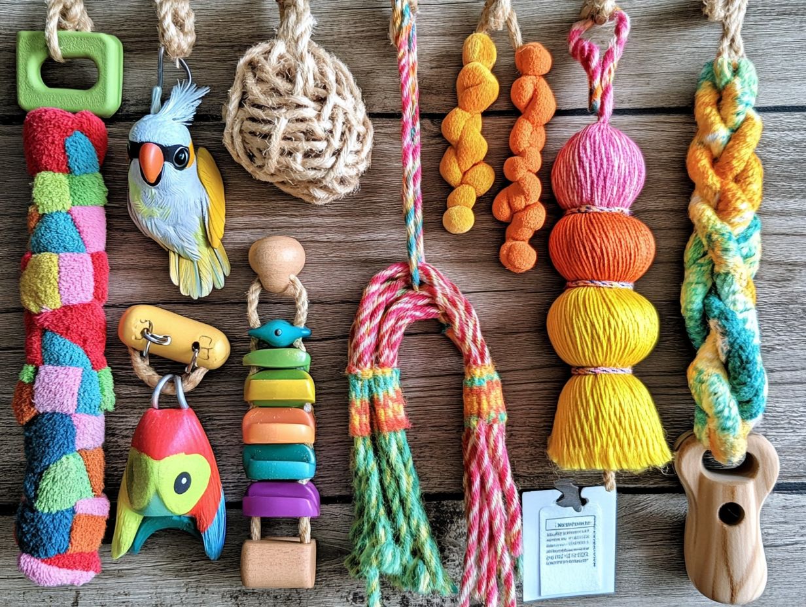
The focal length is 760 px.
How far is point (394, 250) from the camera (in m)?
0.431
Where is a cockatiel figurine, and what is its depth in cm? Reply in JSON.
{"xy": [179, 193], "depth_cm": 40.3}
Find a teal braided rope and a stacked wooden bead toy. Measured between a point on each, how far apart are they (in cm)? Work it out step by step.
Teal braided rope: at (725, 260), depth ≈ 39.8 cm
Stacked wooden bead toy: at (280, 427), depth ≈ 40.4 cm
Offset across the image ≈ 25.2 cm
Depth offset = 40.4 − 39.8 = 0.6 cm
Total distance = √(offset across the image² + depth offset²) = √(25.2² + 0.6²) = 25.2 cm
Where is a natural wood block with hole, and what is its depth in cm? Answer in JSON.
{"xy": [726, 519], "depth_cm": 42.0}
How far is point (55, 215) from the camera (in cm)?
40.3
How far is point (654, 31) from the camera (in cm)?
43.2
